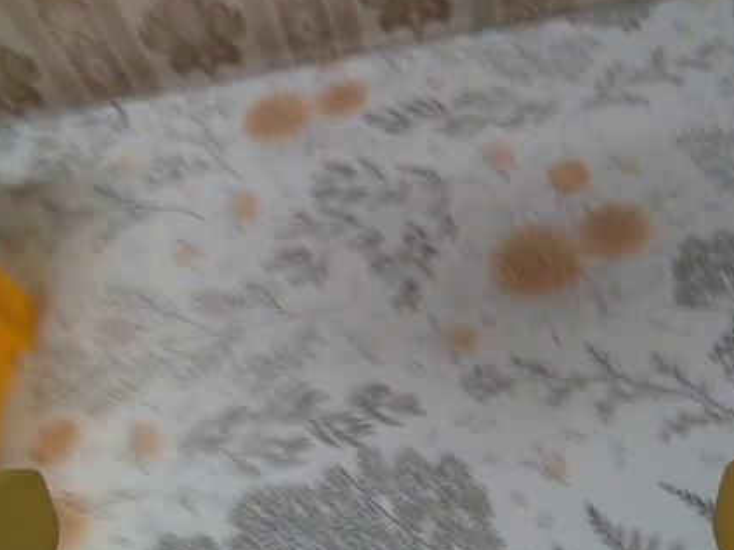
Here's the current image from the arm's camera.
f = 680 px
**Distance between pixel 472,514 and pixel 609,387 please
Report lengths in centimetres. Round it.**
8 cm

**Distance between pixel 438,183 and pixel 111,493 please
Report lengths in centimetres. Round it.**
21 cm

**Distance between pixel 33,32 and pixel 575,443 please
Report lengths in centimetres. Round it.**
39 cm

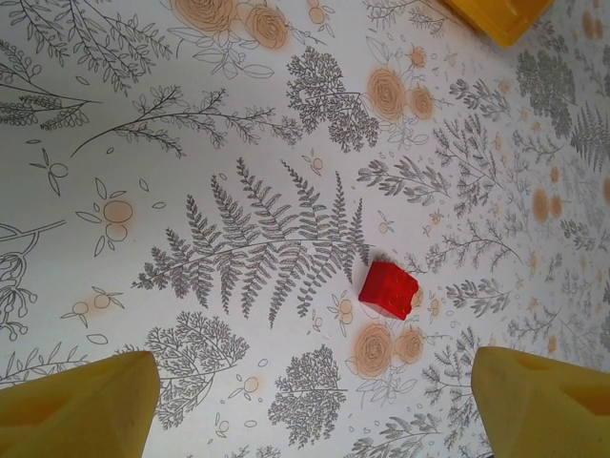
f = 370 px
**Distance between pixel 554,367 and pixel 382,393 please
Report lengths in centimetres. Round it.**
22 cm

**Distance between pixel 535,388 and pixel 559,303 please
Report lengths in centimetres. Round it.**
46 cm

**Distance between pixel 568,55 and pixel 550,428 please
Report lengths in centimetres. Round it.**
58 cm

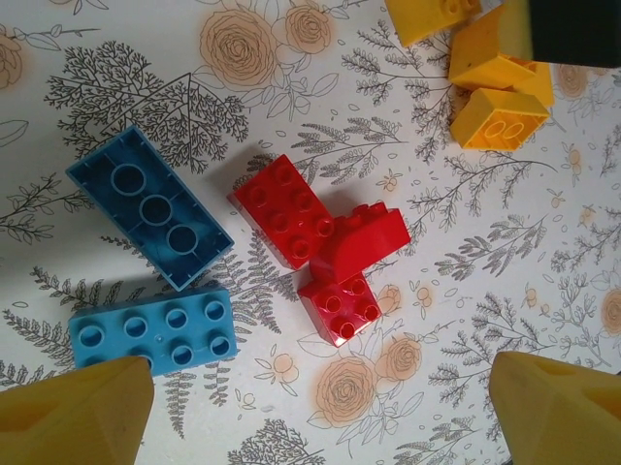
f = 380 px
**Distance between pixel 180,83 and pixel 545,199 please
Report lengths in centimetres. Round it.**
26 cm

**Distance between pixel 133,409 and pixel 367,207 please
Report lengths in centimetres. Round it.**
15 cm

**Distance between pixel 274,130 and pixel 166,385 please
Report lengths in centimetres. Round it.**
14 cm

